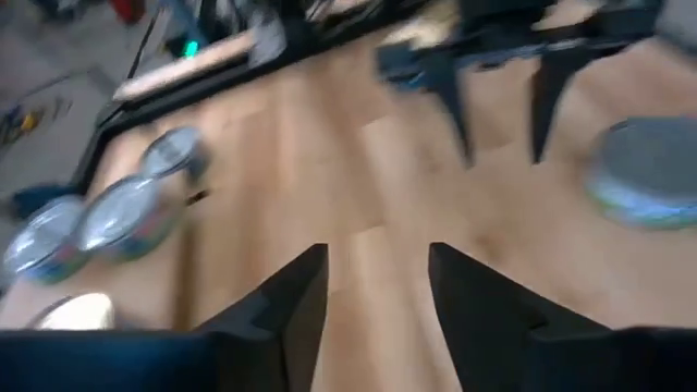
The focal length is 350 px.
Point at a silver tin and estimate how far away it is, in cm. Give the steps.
Pixel: (45, 257)
Edges: (42, 208), (47, 282)
Size in the image = √((47 − 42)² + (282 − 208)²) = 74 px
Real size ≈ 7.5 cm
Depth = focal length × real size / size in the image = 350 × 7.5 / 74 = 35.5 cm
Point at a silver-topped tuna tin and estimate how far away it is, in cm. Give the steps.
Pixel: (134, 212)
Edges: (97, 253), (163, 183)
Size in the image = √((163 − 97)² + (253 − 183)²) = 96 px
Real size ≈ 8.5 cm
Depth = focal length × real size / size in the image = 350 × 8.5 / 96 = 31.0 cm
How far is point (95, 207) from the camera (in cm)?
34.2
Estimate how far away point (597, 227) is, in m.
0.269
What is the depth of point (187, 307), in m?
0.338
